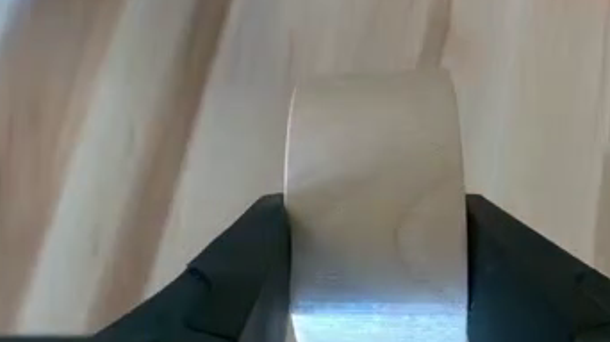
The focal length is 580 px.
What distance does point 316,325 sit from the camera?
0.327 feet

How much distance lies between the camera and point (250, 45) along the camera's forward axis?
0.253 metres

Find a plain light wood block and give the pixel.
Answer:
(373, 211)

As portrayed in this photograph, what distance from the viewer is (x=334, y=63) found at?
0.257 meters

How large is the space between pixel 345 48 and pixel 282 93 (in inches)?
1.40

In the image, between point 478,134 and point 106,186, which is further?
point 478,134

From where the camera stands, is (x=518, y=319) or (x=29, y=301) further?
(x=29, y=301)

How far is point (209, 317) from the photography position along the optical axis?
6.4 cm

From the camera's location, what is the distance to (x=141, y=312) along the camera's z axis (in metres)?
0.066

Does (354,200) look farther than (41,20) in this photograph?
No

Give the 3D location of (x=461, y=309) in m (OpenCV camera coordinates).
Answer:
(0.025, 0.022, 0.093)

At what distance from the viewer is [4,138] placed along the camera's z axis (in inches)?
9.31

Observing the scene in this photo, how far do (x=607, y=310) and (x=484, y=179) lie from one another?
0.197 metres

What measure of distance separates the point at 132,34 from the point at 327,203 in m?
0.182

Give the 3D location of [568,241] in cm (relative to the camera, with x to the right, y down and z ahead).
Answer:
(11.8, 3.1, 25.8)

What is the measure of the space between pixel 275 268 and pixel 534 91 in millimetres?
221

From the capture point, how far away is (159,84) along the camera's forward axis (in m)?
0.247

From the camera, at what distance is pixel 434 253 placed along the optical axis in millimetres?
93
